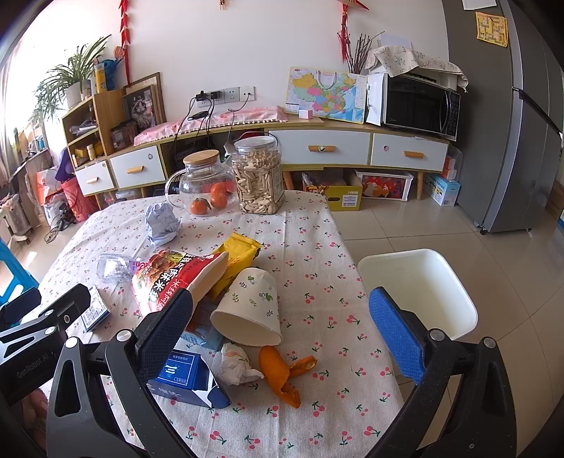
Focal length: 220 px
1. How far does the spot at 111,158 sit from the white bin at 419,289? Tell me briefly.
About 150.4 cm, straight-line.
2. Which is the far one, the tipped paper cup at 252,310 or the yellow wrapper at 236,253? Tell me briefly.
the yellow wrapper
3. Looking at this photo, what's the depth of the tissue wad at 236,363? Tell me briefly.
Looks like 18.7 cm.
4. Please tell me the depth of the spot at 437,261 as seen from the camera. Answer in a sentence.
It's roughly 39.8 cm from the lens.
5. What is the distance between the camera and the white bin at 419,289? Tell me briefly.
Estimated at 45.5 cm.
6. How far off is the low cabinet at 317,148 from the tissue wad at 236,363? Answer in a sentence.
That's roughly 93.0 cm.
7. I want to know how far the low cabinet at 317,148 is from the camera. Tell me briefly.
Estimated at 93.8 cm.
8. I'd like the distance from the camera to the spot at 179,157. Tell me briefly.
Maybe 98.6 cm.
